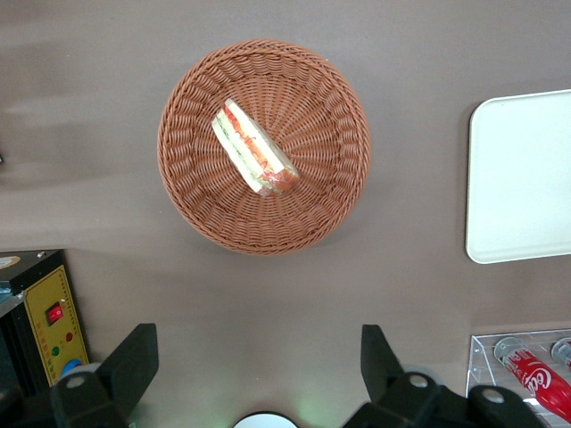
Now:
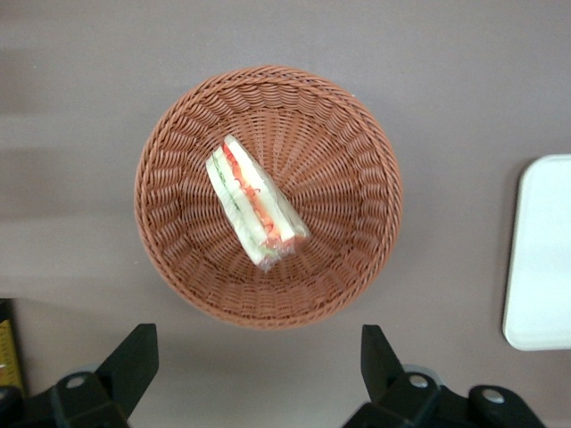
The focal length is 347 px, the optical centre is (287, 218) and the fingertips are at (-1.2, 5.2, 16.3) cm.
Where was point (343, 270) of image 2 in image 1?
[328, 204]
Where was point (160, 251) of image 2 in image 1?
[181, 197]
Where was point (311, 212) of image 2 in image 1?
[299, 158]
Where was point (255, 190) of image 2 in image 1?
[252, 138]
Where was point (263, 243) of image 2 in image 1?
[260, 176]
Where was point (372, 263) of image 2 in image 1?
[350, 195]
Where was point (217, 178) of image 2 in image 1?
[221, 133]
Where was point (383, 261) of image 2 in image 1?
[358, 193]
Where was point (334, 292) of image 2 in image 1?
[322, 222]
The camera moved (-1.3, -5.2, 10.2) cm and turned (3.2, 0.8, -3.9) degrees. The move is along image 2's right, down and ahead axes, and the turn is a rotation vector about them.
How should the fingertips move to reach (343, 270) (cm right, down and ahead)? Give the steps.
Same point in image 1: (328, 204)
Lens distortion: small
Corrected for the turn = (328, 204) rotated by (-3.2, -0.8, 3.9) degrees = (323, 226)
Disparity in y = 226 − 270 = -44 px
Pixels from centre = 226 − 218 = 8 px
Depth = (focal length × move down − pixels from centre × move ahead) / disparity = (347 × (-5.2) − 8 × 10.2) / (-44) = (-1804.4 − 81.6) / (-44) = -1886 / (-44) = 42.9 cm
Right of the camera = (x − centre x) × depth / focal length = (343 − 287) × 42.9 / 347 = 6.9 cm
Down from the camera = (y − centre y) × depth / focal length = (270 − 218) × 42.9 / 347 = 6.4 cm
From the fingertips = (right, down, depth) − fingertips = (6.9, 6.4, 42.9) − (-1.2, 5.2, 16.3) = (8.1, 1.2, 26.6) cm
Is that point where the fingertips would close? no
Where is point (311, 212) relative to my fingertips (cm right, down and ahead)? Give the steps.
Same point in image 1: (299, 158)
Lens distortion: small
Corrected for the turn = (299, 158) rotated by (-3.2, -0.8, 3.9) degrees = (297, 179)
Disparity in y = 179 − 212 = -33 px
Pixels from centre = 179 − 218 = -39 px
Depth = (focal length × move down − pixels from centre × move ahead) / disparity = (347 × (-5.2) − (-39) × 10.2) / (-33) = (-1804.4 − (-397.8)) / (-33) = -1406.6 / (-33) = 42.6 cm
Right of the camera = (x − centre x) × depth / focal length = (311 − 287) × 42.6 / 347 = 2.9 cm
Down from the camera = (y − centre y) × depth / focal length = (212 − 218) × 42.6 / 347 = -0.7 cm
From the fingertips = (right, down, depth) − fingertips = (2.9, -0.7, 42.6) − (-1.2, 5.2, 16.3) = (4.1, -5.9, 26.3) cm
Is that point where the fingertips would close? no
